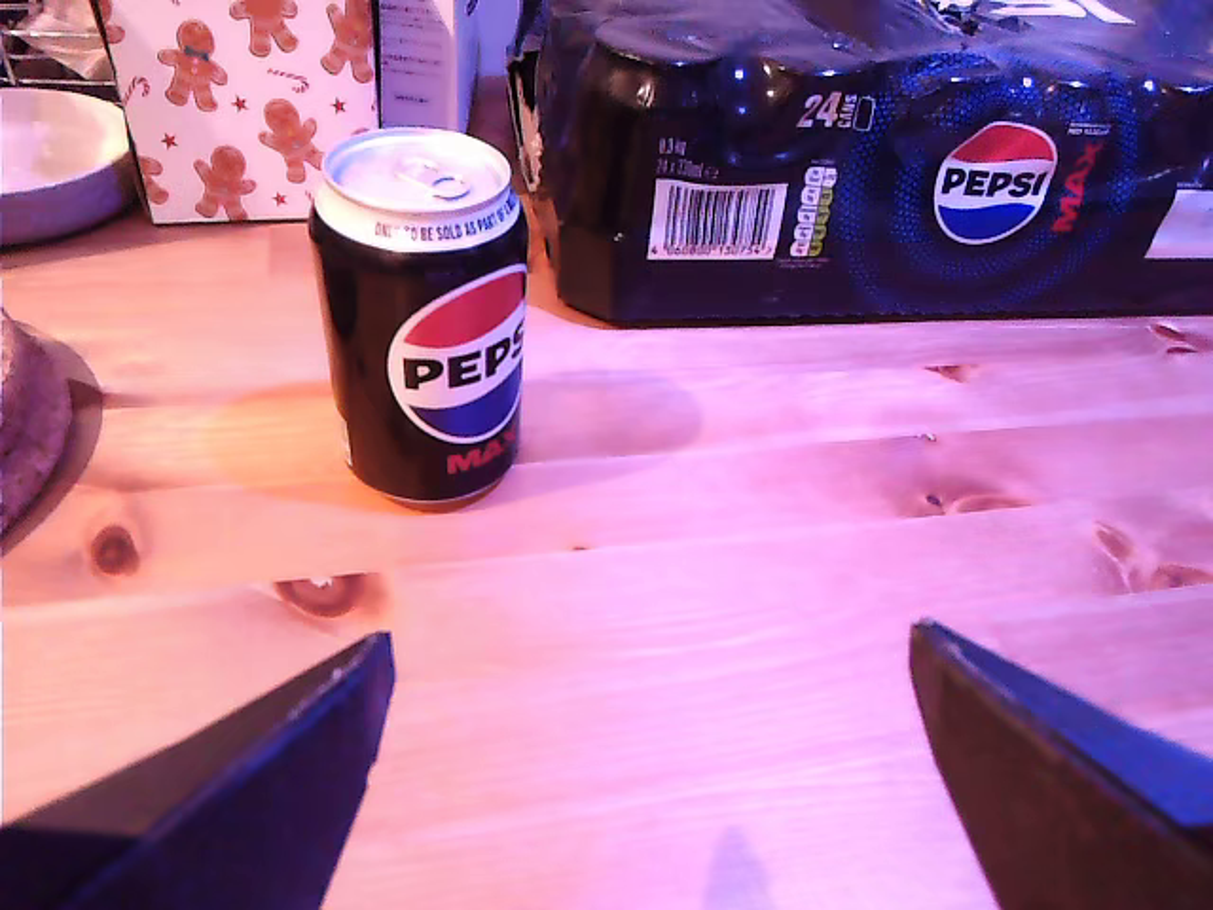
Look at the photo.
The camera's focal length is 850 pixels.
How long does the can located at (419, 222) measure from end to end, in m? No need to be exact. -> 0.12
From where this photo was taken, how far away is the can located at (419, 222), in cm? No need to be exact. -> 23
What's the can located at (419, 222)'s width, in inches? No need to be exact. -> 2
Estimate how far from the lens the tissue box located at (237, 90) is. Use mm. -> 391
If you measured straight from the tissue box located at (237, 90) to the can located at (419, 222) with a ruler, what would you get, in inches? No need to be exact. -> 9
